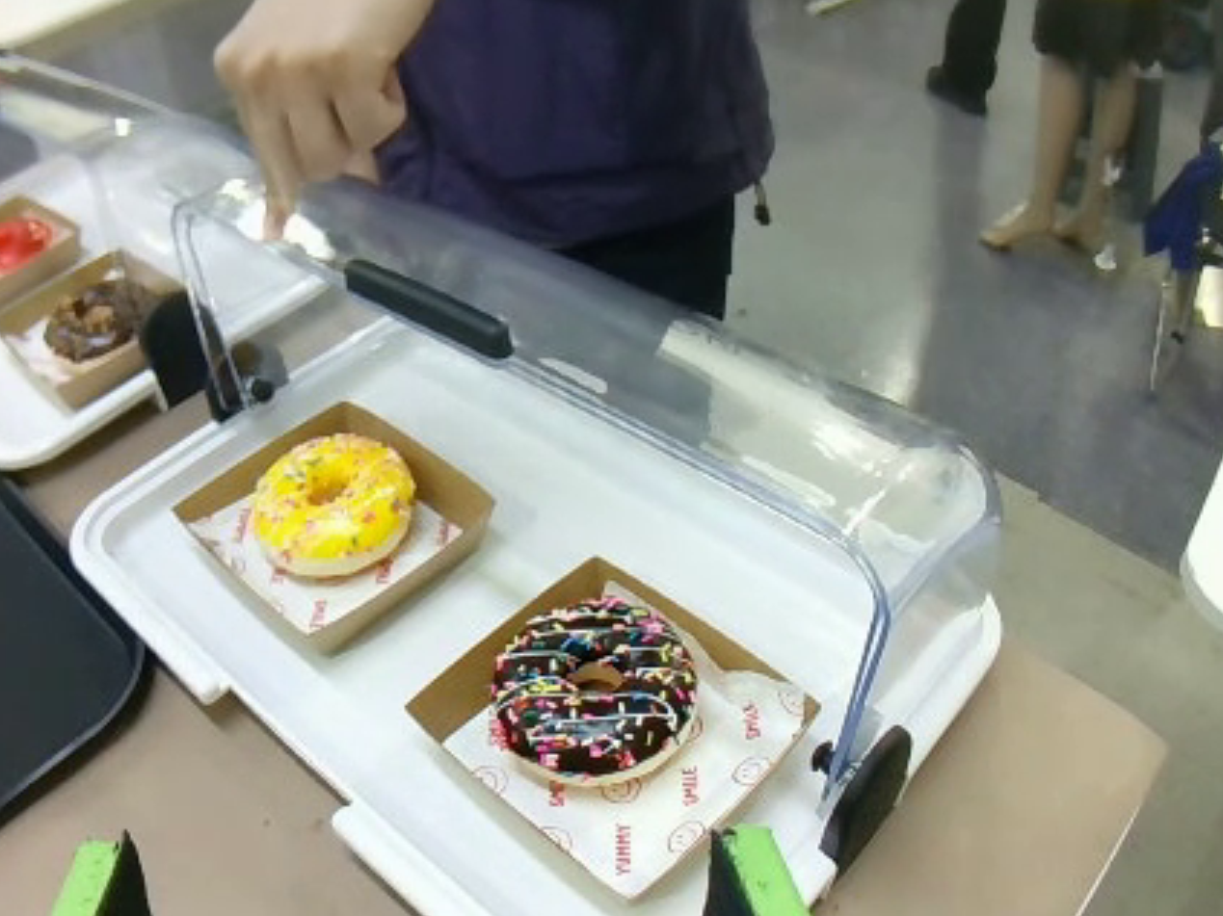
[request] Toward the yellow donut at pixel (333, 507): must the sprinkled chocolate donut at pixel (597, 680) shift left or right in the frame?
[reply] Left.
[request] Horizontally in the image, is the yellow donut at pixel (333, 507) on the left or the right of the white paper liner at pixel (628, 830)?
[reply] Left.
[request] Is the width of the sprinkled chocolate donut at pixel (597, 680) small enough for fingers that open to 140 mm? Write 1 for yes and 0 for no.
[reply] 1
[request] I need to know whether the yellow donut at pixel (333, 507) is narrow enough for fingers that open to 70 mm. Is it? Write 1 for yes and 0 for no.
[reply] 0
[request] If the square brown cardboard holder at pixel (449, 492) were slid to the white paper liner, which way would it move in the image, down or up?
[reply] Down.
